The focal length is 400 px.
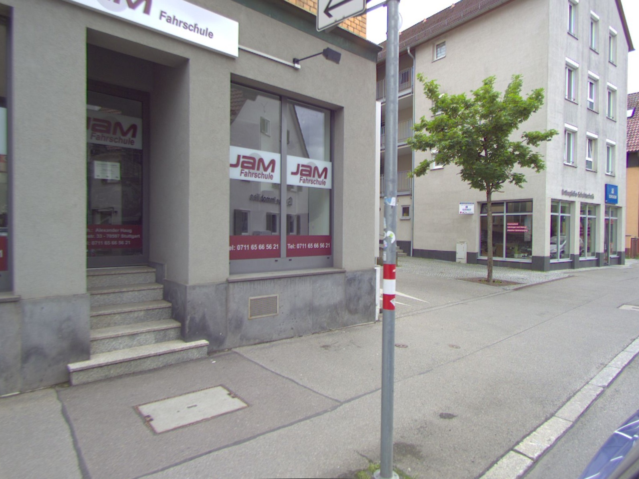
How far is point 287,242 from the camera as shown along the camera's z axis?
18.4 ft

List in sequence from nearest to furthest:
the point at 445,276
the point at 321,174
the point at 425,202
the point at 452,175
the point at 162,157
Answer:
the point at 162,157
the point at 321,174
the point at 445,276
the point at 452,175
the point at 425,202

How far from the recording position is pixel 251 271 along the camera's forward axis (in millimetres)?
5174

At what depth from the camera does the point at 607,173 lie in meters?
19.6

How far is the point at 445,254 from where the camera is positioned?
19950mm

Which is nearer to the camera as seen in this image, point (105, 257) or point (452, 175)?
point (105, 257)

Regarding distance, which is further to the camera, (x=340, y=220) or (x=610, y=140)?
(x=610, y=140)

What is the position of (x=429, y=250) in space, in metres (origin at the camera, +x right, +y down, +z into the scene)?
(5.71, 0.55, 20.73)

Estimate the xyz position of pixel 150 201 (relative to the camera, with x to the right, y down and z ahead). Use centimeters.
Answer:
(-231, -50, 533)

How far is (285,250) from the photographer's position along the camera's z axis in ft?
18.2

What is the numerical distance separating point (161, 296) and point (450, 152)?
10.2m

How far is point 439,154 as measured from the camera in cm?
1253

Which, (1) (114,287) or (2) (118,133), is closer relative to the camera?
(1) (114,287)

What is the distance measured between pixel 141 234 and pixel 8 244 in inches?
72.9

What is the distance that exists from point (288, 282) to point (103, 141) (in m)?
2.92

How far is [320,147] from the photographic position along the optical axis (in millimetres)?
6435

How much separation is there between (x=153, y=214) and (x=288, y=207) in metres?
1.83

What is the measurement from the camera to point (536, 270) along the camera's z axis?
15.5 meters

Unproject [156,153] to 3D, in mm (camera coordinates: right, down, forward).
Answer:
(-2165, -1095, 5183)

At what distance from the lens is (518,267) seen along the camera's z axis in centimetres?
1696

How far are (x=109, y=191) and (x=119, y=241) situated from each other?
3.57m

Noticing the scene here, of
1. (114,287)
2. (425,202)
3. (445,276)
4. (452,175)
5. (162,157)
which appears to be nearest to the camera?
(114,287)

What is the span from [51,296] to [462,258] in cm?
1805
